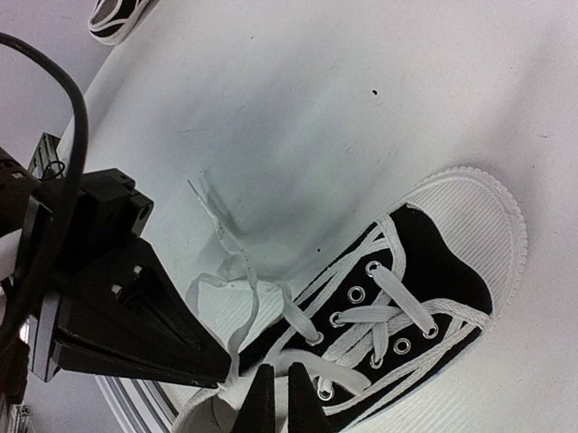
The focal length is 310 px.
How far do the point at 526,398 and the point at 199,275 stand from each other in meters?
0.269

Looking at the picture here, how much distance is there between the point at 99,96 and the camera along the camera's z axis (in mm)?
437

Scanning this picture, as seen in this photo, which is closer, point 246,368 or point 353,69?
point 246,368

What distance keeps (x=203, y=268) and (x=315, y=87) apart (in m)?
0.179

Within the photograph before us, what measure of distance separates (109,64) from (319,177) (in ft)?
1.539

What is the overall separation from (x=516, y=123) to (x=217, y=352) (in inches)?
8.98

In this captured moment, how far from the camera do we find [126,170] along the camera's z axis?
346mm

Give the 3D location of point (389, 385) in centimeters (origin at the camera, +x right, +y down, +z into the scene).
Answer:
(5.3, 8.3, 13.2)

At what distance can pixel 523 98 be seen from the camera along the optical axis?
16.0 centimetres

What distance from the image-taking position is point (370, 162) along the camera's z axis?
0.682 feet

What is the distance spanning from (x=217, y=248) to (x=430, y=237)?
0.172 m

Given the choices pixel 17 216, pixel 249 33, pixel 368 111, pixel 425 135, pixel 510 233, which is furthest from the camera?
pixel 249 33

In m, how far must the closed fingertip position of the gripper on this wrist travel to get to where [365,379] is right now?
0.057

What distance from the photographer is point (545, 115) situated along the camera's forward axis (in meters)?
0.151

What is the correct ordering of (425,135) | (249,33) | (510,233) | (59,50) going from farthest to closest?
1. (59,50)
2. (249,33)
3. (425,135)
4. (510,233)

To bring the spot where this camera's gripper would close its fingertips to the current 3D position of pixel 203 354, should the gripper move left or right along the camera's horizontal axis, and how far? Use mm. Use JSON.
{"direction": "left", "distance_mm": 38}

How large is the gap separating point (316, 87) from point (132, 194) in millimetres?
171

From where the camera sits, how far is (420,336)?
13.4cm

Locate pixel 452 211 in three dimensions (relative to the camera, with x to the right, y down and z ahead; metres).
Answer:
(0.087, -0.003, 0.143)

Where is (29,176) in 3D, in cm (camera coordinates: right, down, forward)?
(-12.9, -2.1, 12.1)

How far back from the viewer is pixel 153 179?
315 millimetres

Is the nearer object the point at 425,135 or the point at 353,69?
the point at 425,135

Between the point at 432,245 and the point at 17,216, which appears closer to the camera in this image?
the point at 17,216

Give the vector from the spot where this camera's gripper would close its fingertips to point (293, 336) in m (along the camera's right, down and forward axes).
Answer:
(0.003, 0.005, 0.046)

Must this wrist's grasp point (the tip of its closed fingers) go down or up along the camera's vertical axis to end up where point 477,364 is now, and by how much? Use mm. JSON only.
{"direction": "down", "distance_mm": 40}

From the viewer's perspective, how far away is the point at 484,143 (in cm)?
17.1

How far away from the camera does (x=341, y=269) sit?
0.154 metres
